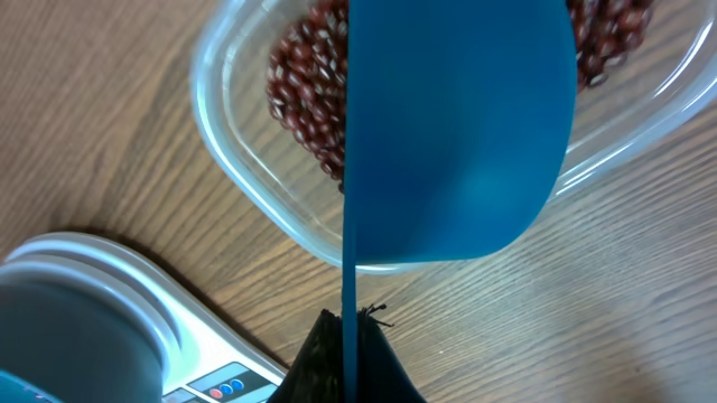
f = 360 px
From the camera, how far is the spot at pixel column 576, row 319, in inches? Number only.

9.4

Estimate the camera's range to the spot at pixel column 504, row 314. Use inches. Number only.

9.6

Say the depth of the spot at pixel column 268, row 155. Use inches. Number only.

8.4

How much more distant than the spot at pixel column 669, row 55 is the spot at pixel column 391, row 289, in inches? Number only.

3.5

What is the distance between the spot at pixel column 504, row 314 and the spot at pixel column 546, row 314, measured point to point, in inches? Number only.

1.0

